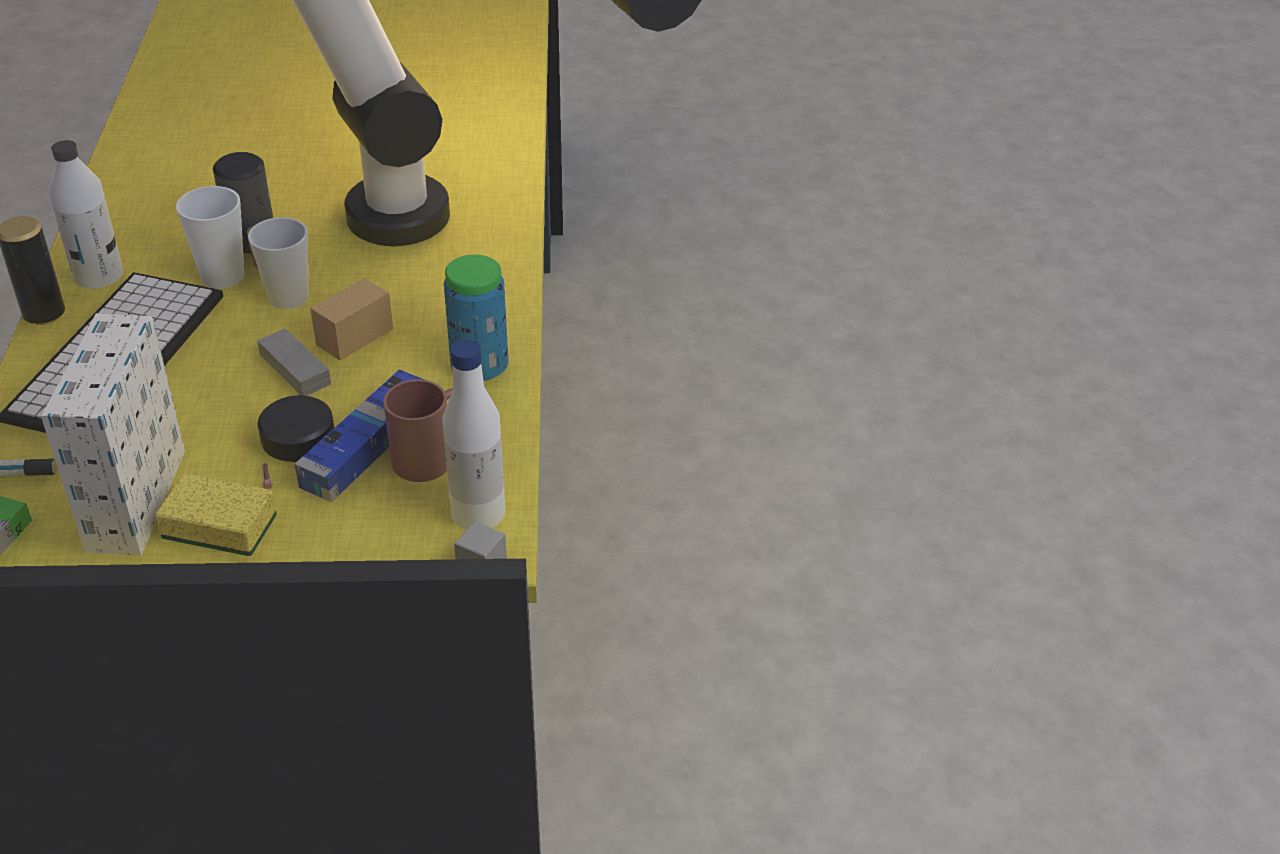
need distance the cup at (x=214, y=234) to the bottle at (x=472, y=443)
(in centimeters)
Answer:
57 centimetres
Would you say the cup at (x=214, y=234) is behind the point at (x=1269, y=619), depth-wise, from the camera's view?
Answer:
No
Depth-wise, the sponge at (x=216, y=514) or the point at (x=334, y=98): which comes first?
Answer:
The sponge at (x=216, y=514)
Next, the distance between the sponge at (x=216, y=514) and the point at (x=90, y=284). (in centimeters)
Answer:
52 centimetres
